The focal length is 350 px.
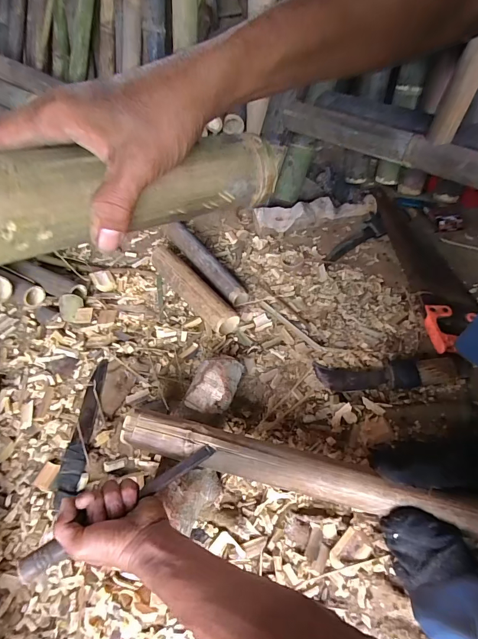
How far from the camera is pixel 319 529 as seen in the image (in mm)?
488

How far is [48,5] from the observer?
1.34 metres

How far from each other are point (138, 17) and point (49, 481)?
130.3cm

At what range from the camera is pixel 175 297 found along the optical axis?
0.77 m

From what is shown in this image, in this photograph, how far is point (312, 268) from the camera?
31.71 inches

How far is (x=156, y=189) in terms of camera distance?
0.26 metres

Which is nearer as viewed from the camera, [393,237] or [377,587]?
[377,587]

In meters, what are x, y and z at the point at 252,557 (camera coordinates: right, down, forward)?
(0.019, 0.324, 0.472)

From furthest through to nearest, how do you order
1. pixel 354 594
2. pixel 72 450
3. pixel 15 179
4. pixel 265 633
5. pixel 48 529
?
pixel 72 450, pixel 48 529, pixel 354 594, pixel 265 633, pixel 15 179

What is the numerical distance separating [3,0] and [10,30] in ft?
0.29

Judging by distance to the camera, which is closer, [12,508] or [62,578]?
[62,578]

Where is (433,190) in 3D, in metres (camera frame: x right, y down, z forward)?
(0.514, -0.337, 0.923)

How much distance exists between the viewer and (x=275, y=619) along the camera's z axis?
0.27m

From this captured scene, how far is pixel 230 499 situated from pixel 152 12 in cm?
124.8

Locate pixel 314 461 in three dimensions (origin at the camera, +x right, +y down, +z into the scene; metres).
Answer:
(0.103, 0.194, 0.473)

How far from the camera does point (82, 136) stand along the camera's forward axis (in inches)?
9.03

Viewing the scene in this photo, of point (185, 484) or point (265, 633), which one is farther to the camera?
point (185, 484)

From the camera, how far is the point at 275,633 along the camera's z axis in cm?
25.6

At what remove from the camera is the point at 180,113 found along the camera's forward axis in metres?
0.23

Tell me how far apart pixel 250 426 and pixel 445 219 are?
695 mm

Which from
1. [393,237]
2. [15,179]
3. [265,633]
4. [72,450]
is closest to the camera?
[15,179]

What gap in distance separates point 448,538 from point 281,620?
0.27m

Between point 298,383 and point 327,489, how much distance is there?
0.676 feet
